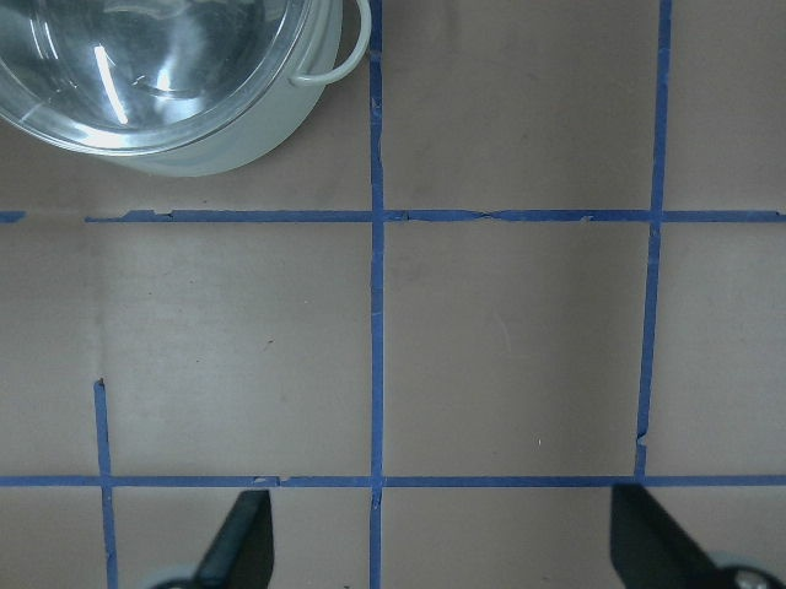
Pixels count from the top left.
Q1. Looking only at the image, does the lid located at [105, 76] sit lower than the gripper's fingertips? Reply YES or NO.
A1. NO

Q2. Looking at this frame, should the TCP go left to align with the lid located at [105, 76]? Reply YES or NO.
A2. YES

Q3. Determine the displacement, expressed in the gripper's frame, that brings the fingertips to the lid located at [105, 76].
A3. left: 0.224 m / up: 0.187 m / forward: 0.276 m

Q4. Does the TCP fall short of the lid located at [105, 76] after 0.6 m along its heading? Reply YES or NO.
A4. NO

